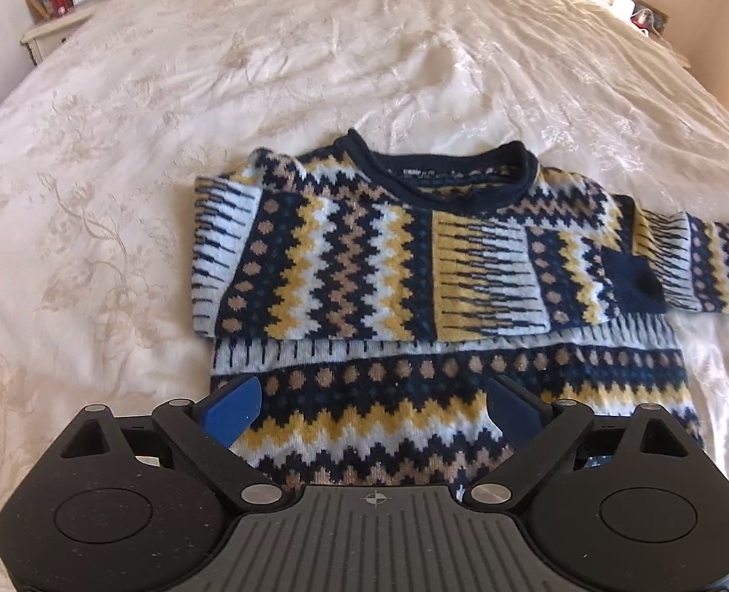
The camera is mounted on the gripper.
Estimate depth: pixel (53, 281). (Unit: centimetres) The depth is 24.5 cm.
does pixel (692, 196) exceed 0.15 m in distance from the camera Yes
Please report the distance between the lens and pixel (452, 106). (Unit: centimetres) Looks like 39.8 cm.
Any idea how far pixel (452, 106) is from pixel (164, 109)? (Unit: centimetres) It comes to 32.9 cm.
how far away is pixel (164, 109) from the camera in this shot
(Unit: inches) Somewhere near 14.2 in.
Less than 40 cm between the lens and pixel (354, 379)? Yes
